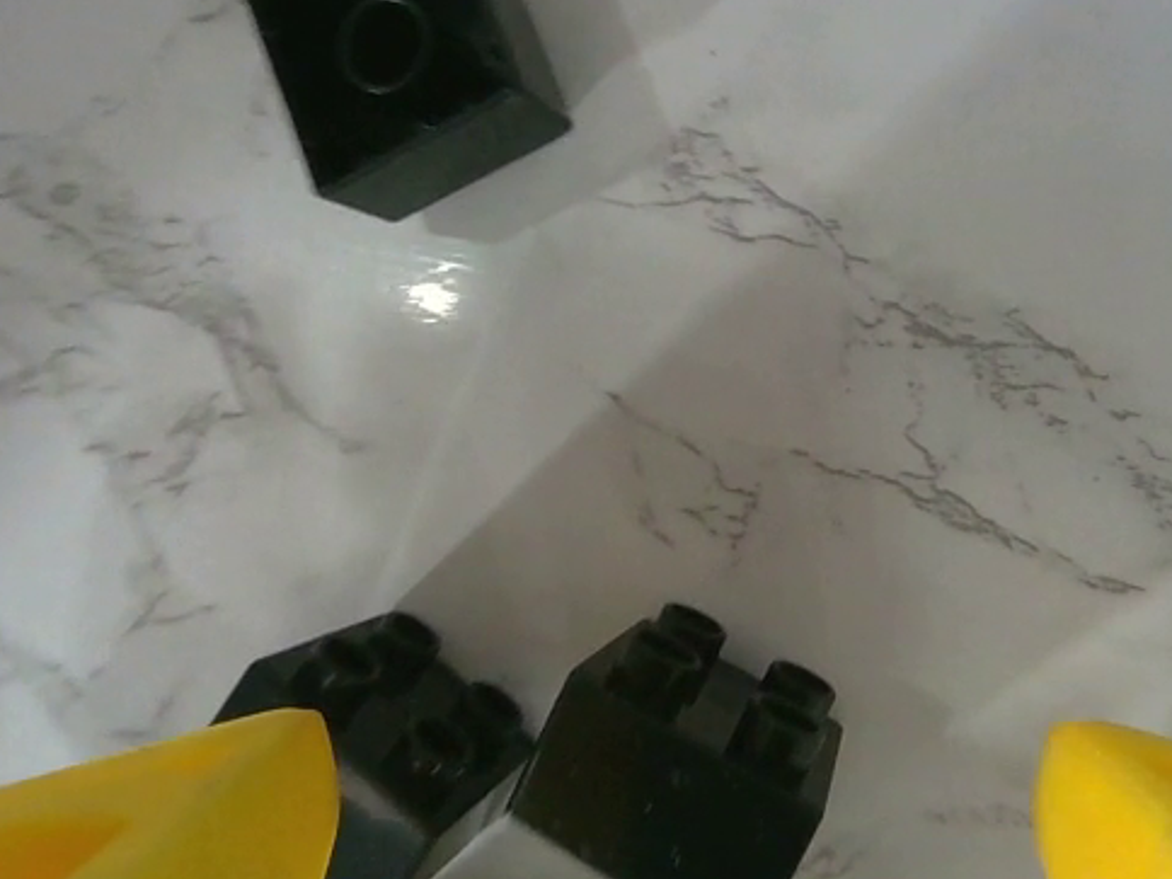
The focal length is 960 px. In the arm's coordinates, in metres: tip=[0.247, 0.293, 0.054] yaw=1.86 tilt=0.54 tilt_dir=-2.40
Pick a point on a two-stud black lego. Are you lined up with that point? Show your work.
Two-stud black lego: at (688, 793)
Spot straight below the gripper: (709, 738)
Gap right in the picture ≈ -0.003 m
Gap up in the picture ≈ -0.005 m
Picture right, in the arm's axes = (cos(yaw), sin(yaw)) = (cos(1.86), sin(1.86)) = (-0.285, 0.958)
Picture up, in the arm's axes = (-sin(yaw), cos(yaw)) = (-0.958, -0.285)
Move = gap right × picture right + gap up × picture up = -0.003 × (-0.285, 0.958) + (-0.005) × (-0.958, -0.285) = (0.006, -0.001) m
Goal = tip + move = (0.247, 0.293) + (0.006, -0.001) = (0.253, 0.292) m
Distance to move = √(0.006² + (-0.001)²) = 0.006 m
Lined up (within 0.02 m)? 0.006 < 0.02, so yes
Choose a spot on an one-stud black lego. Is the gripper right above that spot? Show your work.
One-stud black lego: at (405, 42)
Spot straight below the gripper: (709, 738)
Gap right in the picture ≈ -0.041 m
Gap up in the picture ≈ 0.083 m
Picture right, in the arm's axes = (cos(yaw), sin(yaw)) = (cos(1.86), sin(1.86)) = (-0.285, 0.958)
Picture up, in the arm's axes = (-sin(yaw), cos(yaw)) = (-0.958, -0.285)
Move = gap right × picture right + gap up × picture up = -0.041 × (-0.285, 0.958) + 0.083 × (-0.958, -0.285) = (-0.068, -0.063) m
Goal = tip + move = (0.247, 0.293) + (-0.068, -0.063) = (0.179, 0.230) m
Distance to move = √((-0.068)² + (-0.063)²) = 0.093 m
Lined up (within 0.02 m)? 0.093 ≥ 0.02, so no
